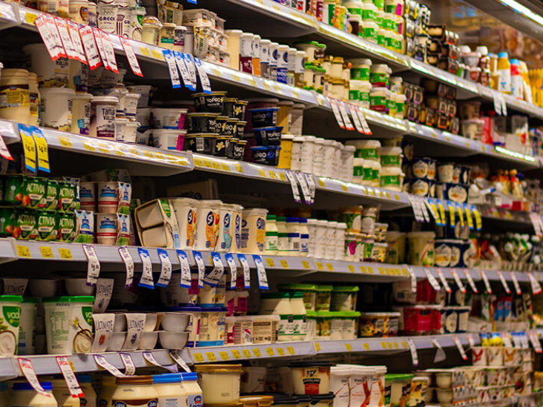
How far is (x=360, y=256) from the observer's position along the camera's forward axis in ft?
16.8

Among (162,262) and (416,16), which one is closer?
(162,262)

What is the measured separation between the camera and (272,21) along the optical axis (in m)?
4.68

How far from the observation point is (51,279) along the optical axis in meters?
3.43

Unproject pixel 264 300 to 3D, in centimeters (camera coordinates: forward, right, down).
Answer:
(449, -3, 36)

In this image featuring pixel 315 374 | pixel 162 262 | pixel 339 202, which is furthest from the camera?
pixel 339 202

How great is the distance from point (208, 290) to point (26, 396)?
3.41 ft

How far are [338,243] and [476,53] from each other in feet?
6.36

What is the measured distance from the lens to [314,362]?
15.2 feet

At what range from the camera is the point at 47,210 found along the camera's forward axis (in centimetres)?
326

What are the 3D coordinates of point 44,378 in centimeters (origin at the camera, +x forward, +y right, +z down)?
(352, -68, 52)

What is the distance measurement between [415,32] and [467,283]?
1507 mm

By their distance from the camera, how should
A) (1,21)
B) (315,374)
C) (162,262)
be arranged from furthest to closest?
1. (315,374)
2. (162,262)
3. (1,21)

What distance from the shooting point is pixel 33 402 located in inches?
120

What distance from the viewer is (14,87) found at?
3.21m

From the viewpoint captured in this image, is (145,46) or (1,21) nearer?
(1,21)

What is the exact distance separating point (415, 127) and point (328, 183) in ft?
3.10

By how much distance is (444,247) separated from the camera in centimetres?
591

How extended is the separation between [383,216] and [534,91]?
180 cm

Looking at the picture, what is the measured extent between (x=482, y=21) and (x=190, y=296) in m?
3.31

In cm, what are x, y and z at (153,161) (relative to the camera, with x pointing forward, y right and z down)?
(368, -36, -13)

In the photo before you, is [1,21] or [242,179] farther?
[242,179]

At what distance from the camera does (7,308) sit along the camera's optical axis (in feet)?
10.2
